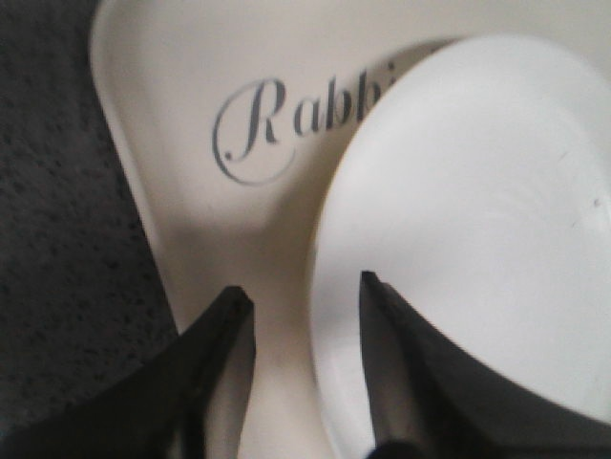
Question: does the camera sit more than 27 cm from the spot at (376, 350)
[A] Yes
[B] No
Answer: B

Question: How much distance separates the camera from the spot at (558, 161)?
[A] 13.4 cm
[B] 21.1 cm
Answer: B

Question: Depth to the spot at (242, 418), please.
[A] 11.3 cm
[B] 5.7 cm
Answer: A

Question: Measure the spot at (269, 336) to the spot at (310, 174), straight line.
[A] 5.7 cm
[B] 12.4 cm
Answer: A

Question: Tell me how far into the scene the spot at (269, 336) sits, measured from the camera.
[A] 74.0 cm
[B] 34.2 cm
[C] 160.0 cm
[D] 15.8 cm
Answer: D

